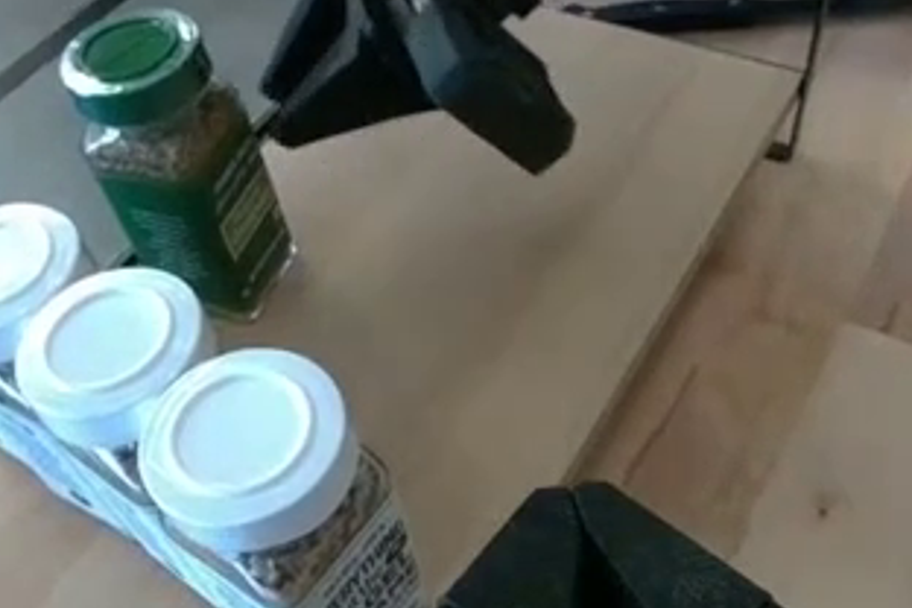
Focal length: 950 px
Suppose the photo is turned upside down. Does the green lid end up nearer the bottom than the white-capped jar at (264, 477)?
yes
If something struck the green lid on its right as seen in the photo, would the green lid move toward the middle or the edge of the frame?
the edge
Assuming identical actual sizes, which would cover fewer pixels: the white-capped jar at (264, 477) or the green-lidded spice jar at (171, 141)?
the green-lidded spice jar
